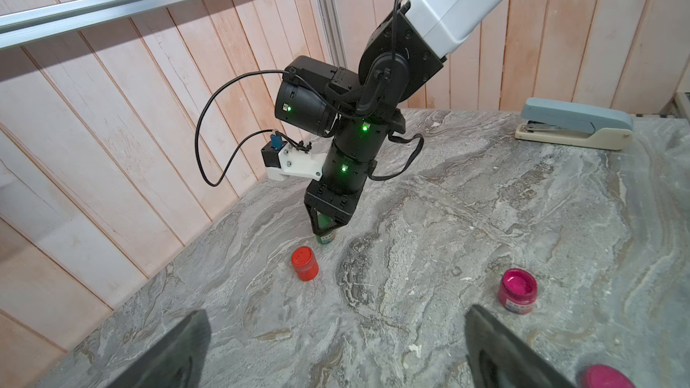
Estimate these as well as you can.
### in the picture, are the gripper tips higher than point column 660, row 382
yes

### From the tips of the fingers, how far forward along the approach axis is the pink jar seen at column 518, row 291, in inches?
5

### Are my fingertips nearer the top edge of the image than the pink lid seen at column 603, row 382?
yes

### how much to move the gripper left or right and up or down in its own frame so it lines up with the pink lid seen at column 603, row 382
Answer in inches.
9 to the right; 6 down

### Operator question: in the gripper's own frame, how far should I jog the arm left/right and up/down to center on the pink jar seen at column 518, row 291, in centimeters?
19 to the right; 15 down

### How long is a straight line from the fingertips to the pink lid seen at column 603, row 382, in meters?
0.28

